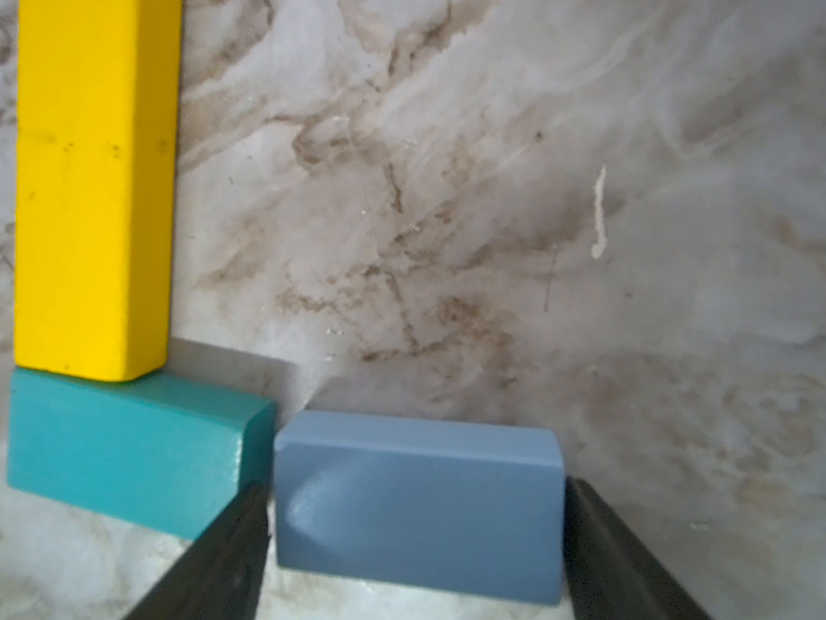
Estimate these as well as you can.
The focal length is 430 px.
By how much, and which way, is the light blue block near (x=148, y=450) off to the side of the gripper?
2.4 in to the left
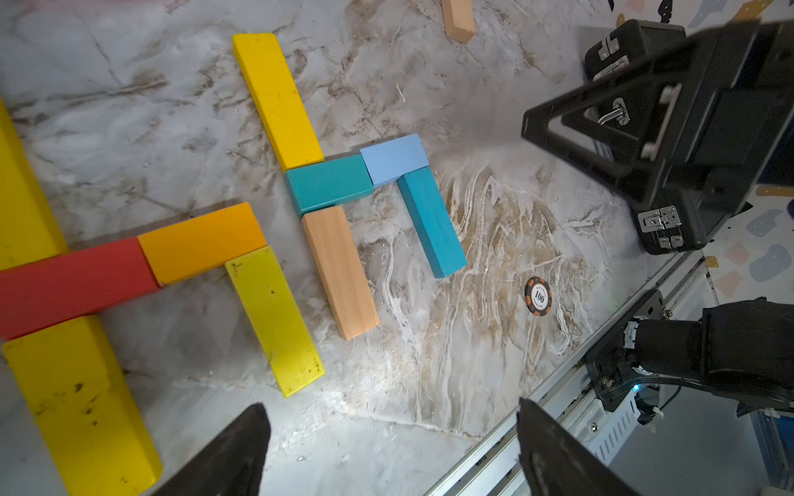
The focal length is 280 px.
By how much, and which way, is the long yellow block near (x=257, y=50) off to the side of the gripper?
3.7 in to the left
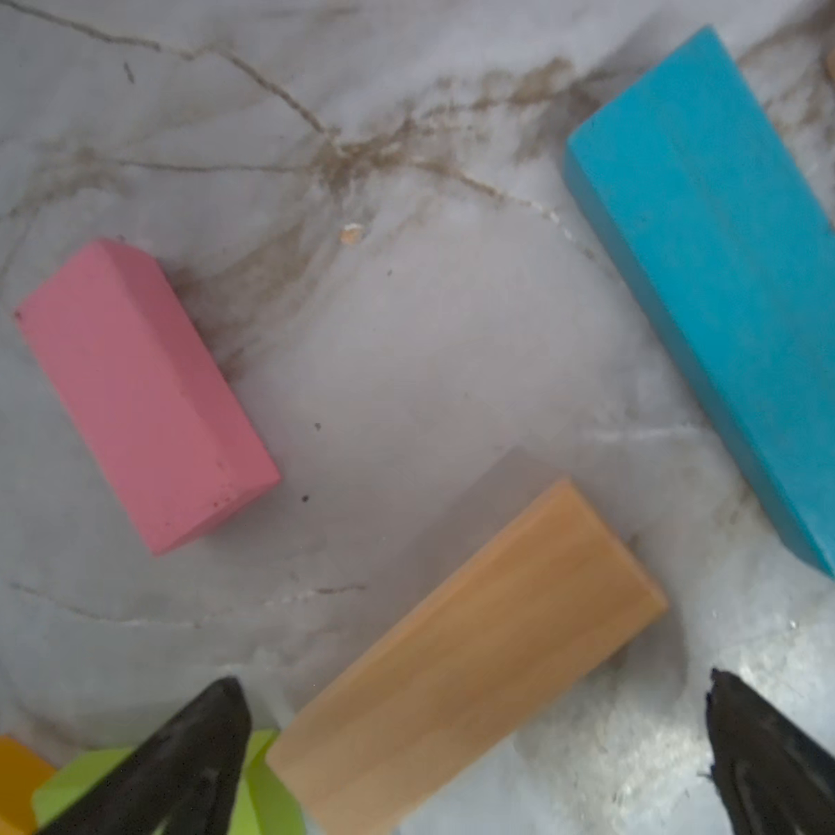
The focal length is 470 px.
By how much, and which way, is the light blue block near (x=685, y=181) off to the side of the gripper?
1.4 in to the right
